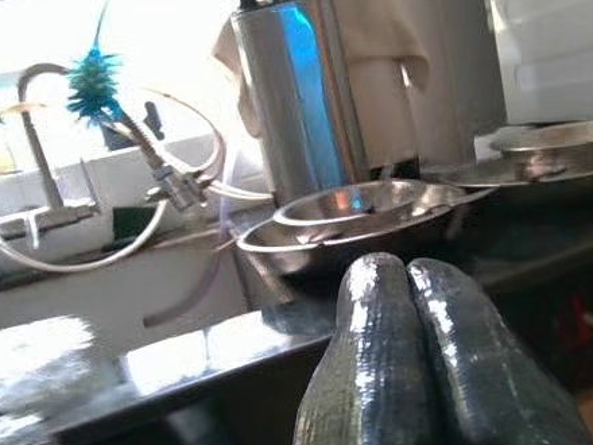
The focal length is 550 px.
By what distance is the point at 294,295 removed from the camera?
382 millimetres

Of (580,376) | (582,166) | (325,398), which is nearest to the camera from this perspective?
(325,398)

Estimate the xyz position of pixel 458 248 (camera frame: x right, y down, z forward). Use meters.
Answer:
(0.120, 0.019, 0.386)

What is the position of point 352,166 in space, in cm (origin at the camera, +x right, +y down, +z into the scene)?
(6.3, -6.2, 59.8)

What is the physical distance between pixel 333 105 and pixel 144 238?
12.55 inches

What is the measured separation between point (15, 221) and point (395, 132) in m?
0.507

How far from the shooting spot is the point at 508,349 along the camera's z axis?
6.4cm

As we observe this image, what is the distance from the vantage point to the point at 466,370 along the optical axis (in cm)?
6.2

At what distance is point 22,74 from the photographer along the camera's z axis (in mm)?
709

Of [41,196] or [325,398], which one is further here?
[41,196]

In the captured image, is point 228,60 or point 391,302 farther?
point 228,60

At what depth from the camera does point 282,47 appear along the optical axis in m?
0.576

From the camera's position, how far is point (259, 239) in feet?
1.565

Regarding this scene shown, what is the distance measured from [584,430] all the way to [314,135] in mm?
543

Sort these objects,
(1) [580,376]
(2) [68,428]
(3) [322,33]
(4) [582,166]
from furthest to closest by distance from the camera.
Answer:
(3) [322,33], (4) [582,166], (1) [580,376], (2) [68,428]

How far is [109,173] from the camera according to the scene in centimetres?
76.7

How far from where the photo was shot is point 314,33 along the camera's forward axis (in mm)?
572

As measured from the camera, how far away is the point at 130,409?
10.89 inches

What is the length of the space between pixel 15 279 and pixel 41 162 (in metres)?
0.154

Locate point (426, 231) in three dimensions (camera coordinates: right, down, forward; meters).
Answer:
(0.093, 0.006, 0.375)

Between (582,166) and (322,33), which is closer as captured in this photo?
(582,166)

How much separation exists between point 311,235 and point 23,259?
460 millimetres

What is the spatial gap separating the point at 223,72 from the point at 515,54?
386mm
